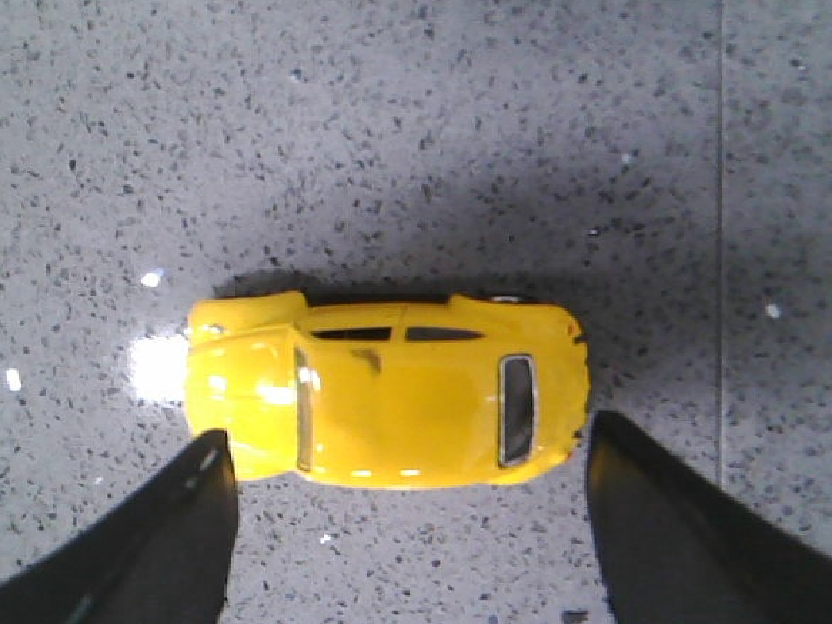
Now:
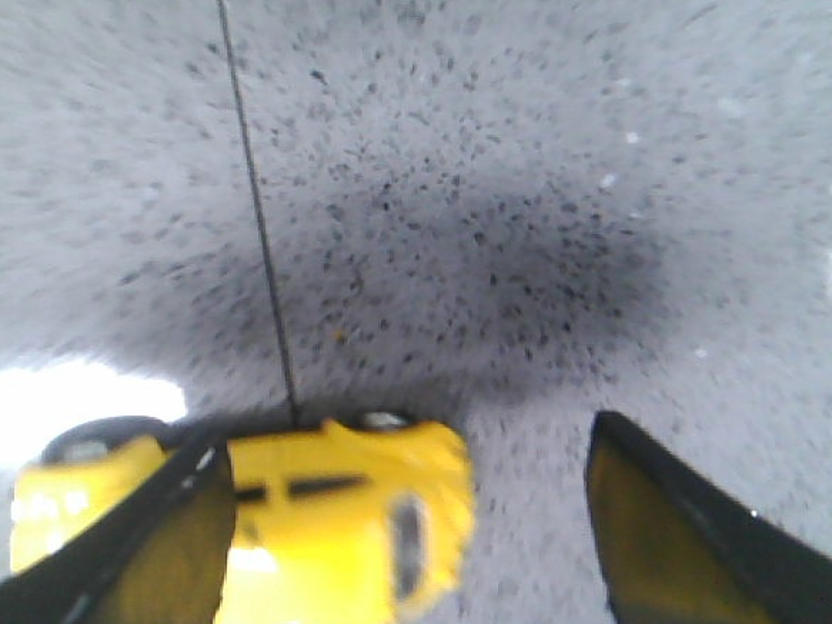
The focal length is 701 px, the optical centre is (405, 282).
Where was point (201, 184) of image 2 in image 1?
[673, 154]
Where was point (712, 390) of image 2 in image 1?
out of view
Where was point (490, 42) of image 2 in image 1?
out of view
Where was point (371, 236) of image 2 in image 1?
[824, 216]
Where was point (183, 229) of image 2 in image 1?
[649, 192]
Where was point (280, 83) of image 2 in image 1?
[763, 66]
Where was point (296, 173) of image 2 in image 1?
[761, 150]
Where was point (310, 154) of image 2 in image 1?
[778, 134]
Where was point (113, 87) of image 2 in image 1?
[614, 63]
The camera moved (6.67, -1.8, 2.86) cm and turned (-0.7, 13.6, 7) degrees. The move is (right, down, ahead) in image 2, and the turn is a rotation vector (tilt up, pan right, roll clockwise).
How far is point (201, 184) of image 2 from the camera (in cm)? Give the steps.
In image 1: (673, 154)
Lens distortion: small
Corrected for the turn = (673, 154) rotated by (0.7, -13.6, -7) degrees = (479, 132)
Shift in x = 479 − 201 = 278 px
Pixels from centre = 479 − 405 = 74 px
Depth = (focal length × move right − pixels from centre × move ahead) ÷ shift = (701 × 6.67 − 74 × 2.86) ÷ 278 = (4675.67 − 211.64) ÷ 278 = 4464.03 ÷ 278 = 16.1 cm
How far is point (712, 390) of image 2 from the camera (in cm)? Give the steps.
In image 1: out of view, so can't triangulate
Depth by eye ≈ 19.5 cm
